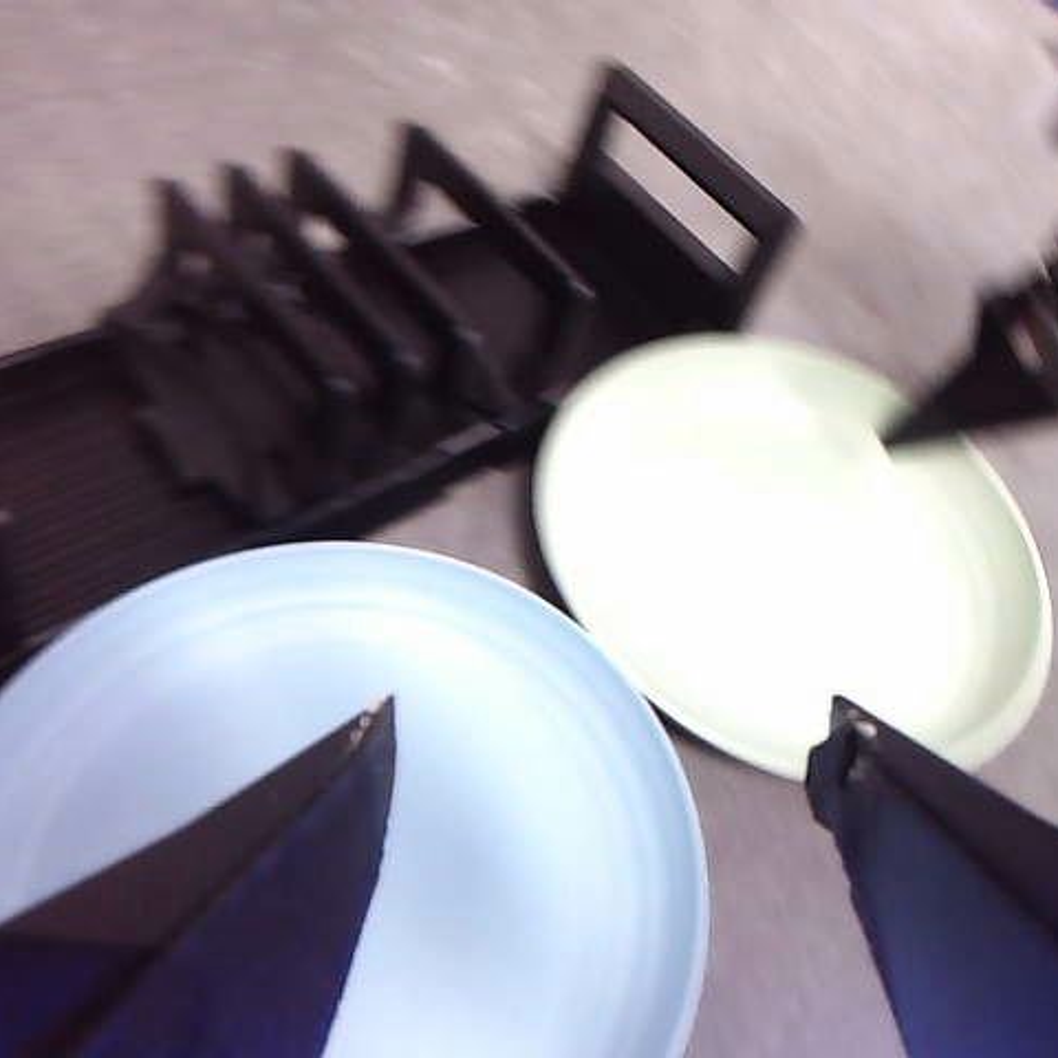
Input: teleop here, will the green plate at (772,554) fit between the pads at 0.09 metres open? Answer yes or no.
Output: no
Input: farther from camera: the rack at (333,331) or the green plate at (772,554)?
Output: The farther one is the green plate.
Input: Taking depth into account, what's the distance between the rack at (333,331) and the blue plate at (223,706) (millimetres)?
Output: I'd say 120 millimetres.
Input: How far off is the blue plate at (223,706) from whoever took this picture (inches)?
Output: Roughly 12.0 inches.
